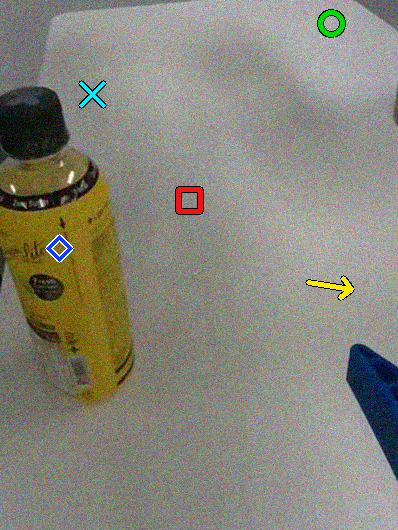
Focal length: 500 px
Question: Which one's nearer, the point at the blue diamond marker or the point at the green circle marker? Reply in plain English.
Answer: Pretty sure it's the point at the blue diamond marker.

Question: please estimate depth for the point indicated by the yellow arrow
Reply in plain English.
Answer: That's 0.414 m.

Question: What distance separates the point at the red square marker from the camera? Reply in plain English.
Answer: Estimated at 0.499 m.

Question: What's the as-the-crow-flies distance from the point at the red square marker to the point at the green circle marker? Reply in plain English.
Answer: Roughly 0.572 m.

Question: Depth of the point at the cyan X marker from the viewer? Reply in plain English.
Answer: Approximately 0.670 m.

